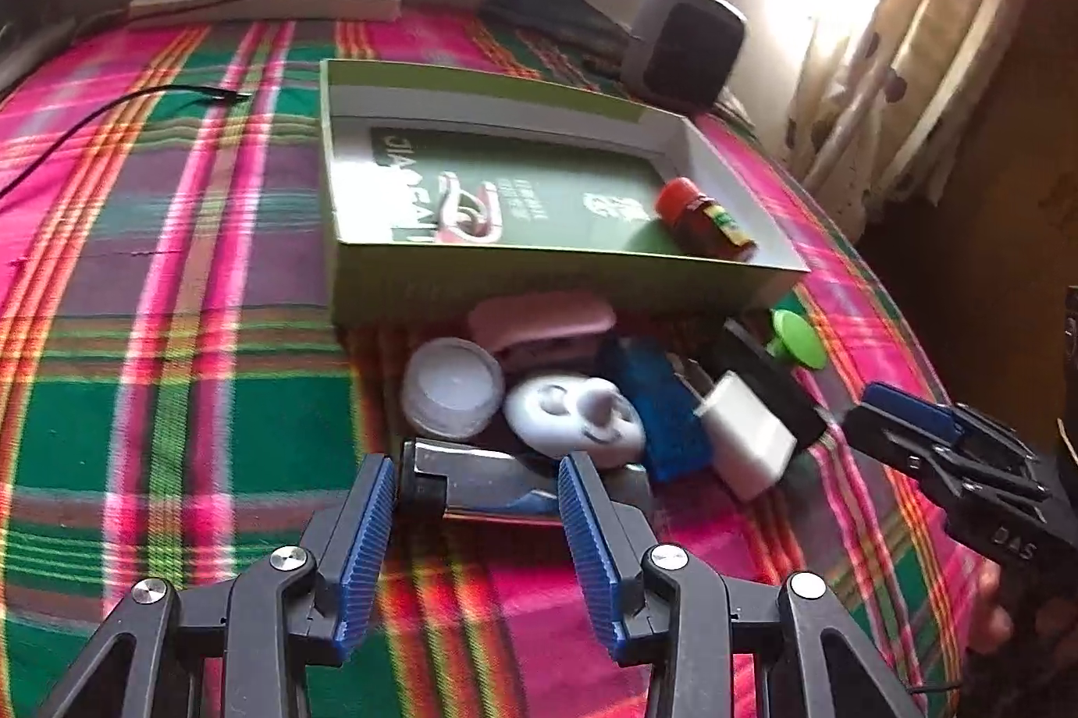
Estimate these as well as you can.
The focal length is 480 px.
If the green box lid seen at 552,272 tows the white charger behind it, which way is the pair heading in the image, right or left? left
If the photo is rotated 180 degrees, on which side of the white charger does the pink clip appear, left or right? right
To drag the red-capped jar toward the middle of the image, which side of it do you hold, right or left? left
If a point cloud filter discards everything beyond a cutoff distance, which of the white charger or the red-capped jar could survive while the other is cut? the white charger
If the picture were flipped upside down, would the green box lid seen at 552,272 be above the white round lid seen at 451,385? no
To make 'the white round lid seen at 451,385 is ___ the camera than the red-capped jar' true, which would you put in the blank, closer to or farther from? closer to
